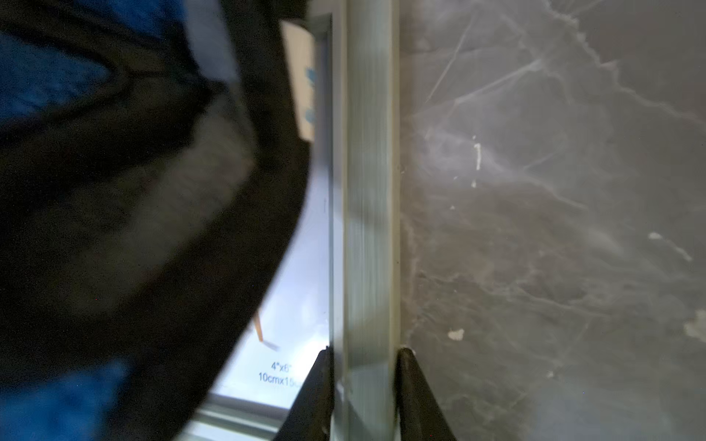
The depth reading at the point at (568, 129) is 82 mm.
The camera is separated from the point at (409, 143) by 96 mm.
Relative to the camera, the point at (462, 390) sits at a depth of 92 mm.
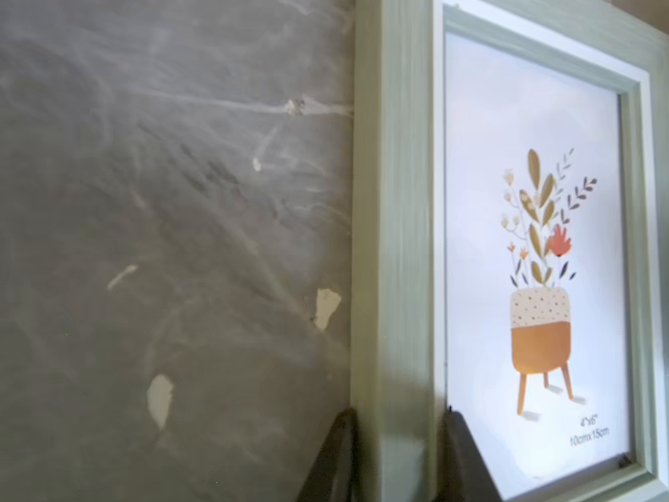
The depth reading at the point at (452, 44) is 106 mm.
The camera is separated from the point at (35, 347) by 83 mm.
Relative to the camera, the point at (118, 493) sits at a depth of 85 mm.
